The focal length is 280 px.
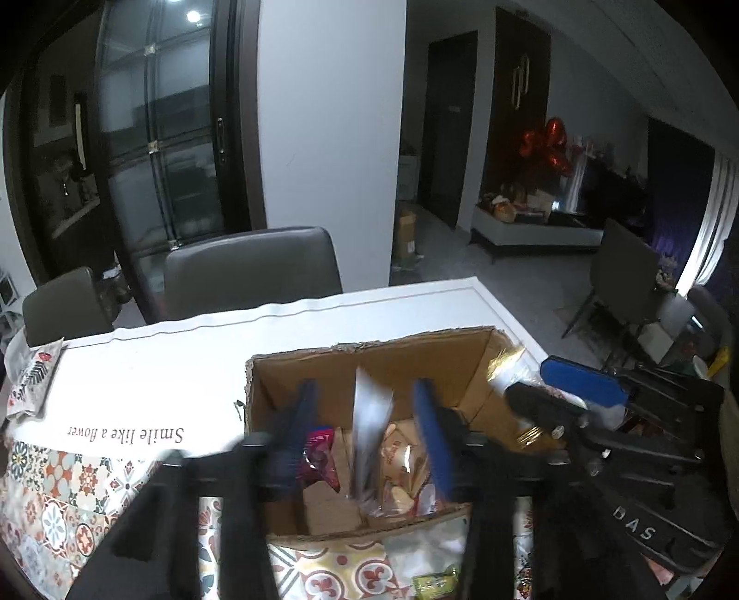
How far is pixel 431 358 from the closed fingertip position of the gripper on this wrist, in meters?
0.147

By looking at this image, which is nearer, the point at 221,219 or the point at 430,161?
the point at 221,219

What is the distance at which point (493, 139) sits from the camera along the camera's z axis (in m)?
1.849

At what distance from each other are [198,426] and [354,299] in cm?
35.5

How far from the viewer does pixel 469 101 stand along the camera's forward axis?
75.47 inches

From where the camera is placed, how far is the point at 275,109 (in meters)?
0.851

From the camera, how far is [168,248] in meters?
1.156

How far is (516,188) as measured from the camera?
2.119m

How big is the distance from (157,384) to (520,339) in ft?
2.066

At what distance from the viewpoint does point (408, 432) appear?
31.9 cm

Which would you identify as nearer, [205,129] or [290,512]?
[290,512]

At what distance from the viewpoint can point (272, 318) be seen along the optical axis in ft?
1.611

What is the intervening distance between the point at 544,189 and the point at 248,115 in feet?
8.198

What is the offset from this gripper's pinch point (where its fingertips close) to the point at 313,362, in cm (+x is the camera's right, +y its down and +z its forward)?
(-4.4, 0.5, 10.1)

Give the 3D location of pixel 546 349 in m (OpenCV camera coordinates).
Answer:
(1.070, 0.212, 1.438)

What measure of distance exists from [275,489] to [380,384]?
21.1cm

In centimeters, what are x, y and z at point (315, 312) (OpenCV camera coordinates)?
(-9.1, -0.3, 50.9)

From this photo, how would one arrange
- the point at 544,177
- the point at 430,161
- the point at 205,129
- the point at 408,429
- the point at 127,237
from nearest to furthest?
the point at 408,429, the point at 205,129, the point at 127,237, the point at 544,177, the point at 430,161

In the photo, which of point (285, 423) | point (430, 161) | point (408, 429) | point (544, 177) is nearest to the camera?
point (285, 423)

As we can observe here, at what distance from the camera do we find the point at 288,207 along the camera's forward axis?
3.736 feet

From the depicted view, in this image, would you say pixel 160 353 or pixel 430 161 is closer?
pixel 160 353

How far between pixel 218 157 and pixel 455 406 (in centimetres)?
125.5

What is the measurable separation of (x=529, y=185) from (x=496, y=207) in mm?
612

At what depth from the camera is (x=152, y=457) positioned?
26.3cm

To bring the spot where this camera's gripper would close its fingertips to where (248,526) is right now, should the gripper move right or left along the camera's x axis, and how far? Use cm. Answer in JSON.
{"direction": "left", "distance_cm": 2.7}

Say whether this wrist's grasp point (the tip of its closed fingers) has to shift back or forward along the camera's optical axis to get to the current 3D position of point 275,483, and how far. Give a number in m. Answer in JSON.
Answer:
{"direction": "back", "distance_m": 0.063}

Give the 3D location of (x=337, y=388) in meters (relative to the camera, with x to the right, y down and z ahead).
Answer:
(-0.027, 0.071, 0.263)
